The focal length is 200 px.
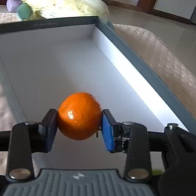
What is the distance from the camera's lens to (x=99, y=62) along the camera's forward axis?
0.952 feet

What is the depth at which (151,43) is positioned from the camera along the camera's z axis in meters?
0.486

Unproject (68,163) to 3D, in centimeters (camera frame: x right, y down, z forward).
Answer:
(-2.6, 6.2, 18.1)

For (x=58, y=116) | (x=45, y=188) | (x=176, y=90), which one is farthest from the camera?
(x=176, y=90)

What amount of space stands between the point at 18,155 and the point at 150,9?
8.901ft

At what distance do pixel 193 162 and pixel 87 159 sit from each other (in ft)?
0.443

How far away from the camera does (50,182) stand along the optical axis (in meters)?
0.060

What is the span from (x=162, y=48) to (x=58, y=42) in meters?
0.302

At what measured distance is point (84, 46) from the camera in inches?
11.94

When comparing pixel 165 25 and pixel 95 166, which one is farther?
pixel 165 25

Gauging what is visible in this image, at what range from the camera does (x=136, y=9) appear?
8.056 ft

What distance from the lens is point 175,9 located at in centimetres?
253.9

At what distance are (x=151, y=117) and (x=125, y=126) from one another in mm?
153

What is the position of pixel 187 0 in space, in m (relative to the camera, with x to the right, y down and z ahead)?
(1.355, -1.365, 2.475)

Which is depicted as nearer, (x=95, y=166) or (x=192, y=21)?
(x=95, y=166)

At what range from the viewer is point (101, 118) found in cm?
14.4

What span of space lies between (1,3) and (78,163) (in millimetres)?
1631

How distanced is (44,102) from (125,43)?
0.463ft

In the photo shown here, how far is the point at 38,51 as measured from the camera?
0.841 feet

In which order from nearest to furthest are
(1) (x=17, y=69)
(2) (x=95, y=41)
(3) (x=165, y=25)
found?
1. (1) (x=17, y=69)
2. (2) (x=95, y=41)
3. (3) (x=165, y=25)

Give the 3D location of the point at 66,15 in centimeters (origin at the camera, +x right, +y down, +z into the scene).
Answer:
(-5.6, -15.1, 34.2)

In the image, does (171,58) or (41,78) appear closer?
(41,78)

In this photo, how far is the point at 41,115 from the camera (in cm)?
20.2
